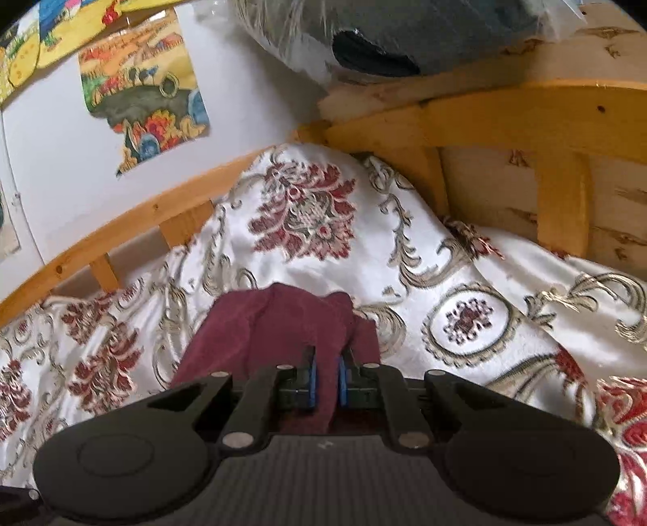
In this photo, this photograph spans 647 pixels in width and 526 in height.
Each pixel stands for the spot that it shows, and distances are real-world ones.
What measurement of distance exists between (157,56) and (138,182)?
30.1 cm

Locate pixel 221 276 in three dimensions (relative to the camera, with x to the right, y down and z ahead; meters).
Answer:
(-0.140, -0.009, 0.379)

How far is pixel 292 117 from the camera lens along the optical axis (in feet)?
1.963

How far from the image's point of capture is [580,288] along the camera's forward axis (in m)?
0.173

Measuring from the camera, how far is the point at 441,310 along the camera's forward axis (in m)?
0.212

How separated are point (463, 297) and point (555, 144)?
14.3 centimetres

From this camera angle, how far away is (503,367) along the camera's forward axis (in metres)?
0.131

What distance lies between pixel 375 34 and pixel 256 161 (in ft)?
1.069

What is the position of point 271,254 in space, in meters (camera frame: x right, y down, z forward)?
(-0.068, -0.035, 0.356)

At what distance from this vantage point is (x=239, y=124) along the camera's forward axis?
1.868 ft

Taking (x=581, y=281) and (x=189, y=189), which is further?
(x=189, y=189)

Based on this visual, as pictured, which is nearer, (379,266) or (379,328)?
(379,328)

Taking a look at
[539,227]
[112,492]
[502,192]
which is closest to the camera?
[112,492]

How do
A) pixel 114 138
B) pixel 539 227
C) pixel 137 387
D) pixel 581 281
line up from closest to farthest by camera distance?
pixel 581 281 → pixel 539 227 → pixel 137 387 → pixel 114 138

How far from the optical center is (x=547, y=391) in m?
0.095

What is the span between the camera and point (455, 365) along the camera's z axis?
16.3cm

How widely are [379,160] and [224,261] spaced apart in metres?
0.254

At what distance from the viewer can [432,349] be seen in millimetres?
190

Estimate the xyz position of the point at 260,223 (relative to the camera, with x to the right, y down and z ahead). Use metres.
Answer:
(-0.088, -0.077, 0.381)

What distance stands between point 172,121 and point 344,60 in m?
0.461

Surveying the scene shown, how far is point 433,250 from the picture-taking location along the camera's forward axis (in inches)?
10.62

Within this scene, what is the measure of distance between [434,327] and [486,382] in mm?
77
